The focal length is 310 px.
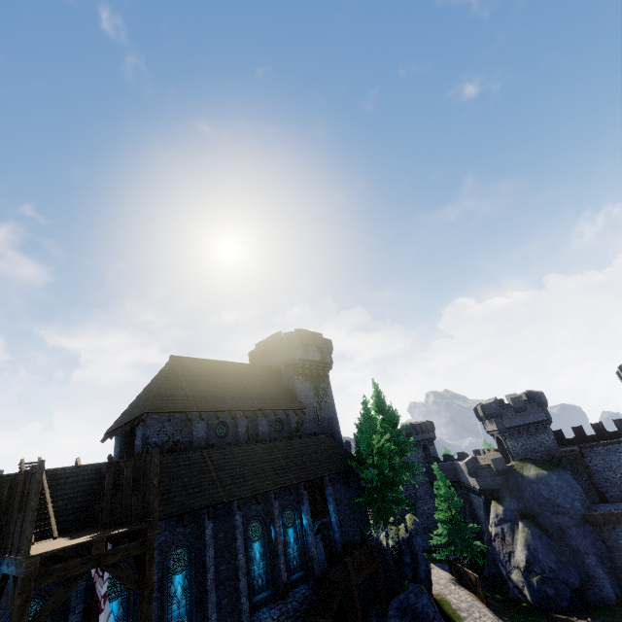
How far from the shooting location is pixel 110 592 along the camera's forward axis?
45.2 ft

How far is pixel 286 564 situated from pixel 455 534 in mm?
22641

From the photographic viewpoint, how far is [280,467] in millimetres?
23312

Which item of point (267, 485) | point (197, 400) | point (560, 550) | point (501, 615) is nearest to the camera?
point (267, 485)

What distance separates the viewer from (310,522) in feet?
73.7

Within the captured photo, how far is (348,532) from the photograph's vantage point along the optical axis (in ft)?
82.9

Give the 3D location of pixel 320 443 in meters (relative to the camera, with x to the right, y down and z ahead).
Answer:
(0.85, 12.25, 28.72)

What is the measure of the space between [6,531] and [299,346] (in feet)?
87.1

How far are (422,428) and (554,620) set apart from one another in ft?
100

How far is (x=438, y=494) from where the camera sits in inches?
1422

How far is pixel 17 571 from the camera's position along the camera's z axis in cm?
790

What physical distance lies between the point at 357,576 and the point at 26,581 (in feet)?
61.7

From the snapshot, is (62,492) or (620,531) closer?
(62,492)

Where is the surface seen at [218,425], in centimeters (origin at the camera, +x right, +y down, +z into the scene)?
(-724, 891, 2427)

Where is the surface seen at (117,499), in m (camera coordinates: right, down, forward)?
(-7.58, 7.35, 12.16)

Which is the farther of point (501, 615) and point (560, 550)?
point (560, 550)

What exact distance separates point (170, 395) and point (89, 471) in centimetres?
719

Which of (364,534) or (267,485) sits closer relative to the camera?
(267,485)

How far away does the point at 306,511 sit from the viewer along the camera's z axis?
74.1 ft

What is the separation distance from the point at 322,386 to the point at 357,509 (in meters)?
12.9

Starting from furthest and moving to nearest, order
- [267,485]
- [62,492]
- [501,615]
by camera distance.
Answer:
[501,615], [267,485], [62,492]

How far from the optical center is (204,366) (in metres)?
28.2

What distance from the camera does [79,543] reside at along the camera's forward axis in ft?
27.9
